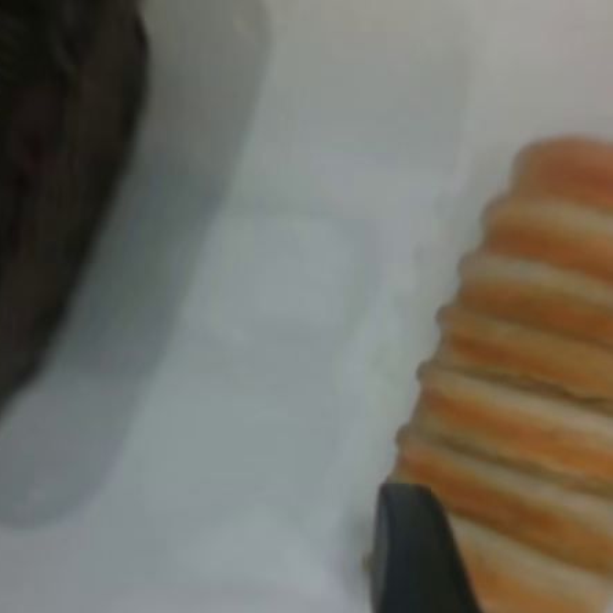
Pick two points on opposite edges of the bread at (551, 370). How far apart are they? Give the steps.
Actual size ≈ 1.3 cm
Edges: (547, 388), (561, 338)
Size in pixels = √((561 − 547)² + (388 − 338)²) = 52 px
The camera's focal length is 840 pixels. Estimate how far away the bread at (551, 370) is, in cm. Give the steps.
Depth = focal length × actual size ÷ size in pixels = 840 × 1.3 ÷ 52 = 21.0 cm
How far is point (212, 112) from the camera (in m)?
0.282
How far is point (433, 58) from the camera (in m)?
0.267
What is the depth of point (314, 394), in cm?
26.2
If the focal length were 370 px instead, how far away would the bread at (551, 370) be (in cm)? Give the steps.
Depth = focal length × actual size ÷ size in pixels = 370 × 1.3 ÷ 52 = 9.2 cm
